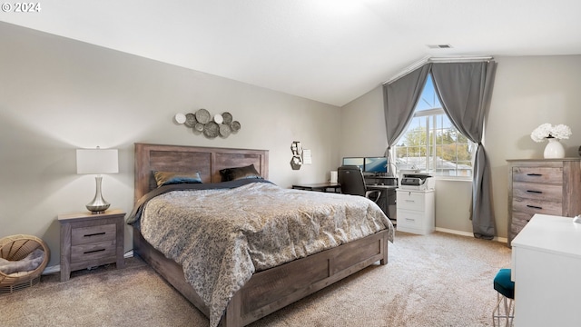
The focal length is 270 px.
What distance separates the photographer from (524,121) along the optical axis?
12.2 ft

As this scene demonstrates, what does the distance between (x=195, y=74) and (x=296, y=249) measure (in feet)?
9.66

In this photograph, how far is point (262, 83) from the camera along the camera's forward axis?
4469 millimetres

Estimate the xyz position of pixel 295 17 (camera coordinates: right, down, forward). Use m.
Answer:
(0.06, -1.61, 2.99)

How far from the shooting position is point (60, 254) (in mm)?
2547

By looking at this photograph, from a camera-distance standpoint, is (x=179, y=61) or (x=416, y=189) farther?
(x=416, y=189)

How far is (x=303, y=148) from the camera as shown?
5.28 meters

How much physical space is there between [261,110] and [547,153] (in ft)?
12.9

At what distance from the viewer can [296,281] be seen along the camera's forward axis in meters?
2.02

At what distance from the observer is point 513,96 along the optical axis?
3.81 m

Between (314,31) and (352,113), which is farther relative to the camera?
(352,113)

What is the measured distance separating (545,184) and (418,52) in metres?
2.40

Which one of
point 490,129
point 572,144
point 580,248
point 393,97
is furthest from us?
point 393,97

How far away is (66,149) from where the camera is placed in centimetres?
287

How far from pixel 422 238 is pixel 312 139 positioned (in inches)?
103

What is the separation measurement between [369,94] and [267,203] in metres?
3.90

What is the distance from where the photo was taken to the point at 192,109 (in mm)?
3793

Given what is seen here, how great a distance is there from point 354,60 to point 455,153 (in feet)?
7.35

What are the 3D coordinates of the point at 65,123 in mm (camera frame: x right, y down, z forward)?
(-2373, -417, 2857)

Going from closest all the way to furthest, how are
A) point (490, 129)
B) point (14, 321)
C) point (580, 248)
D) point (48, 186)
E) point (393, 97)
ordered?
point (580, 248) → point (14, 321) → point (48, 186) → point (490, 129) → point (393, 97)

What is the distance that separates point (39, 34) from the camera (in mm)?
2715

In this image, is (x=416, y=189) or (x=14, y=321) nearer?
(x=14, y=321)

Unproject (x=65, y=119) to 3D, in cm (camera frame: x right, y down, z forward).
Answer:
(-237, -47, 286)
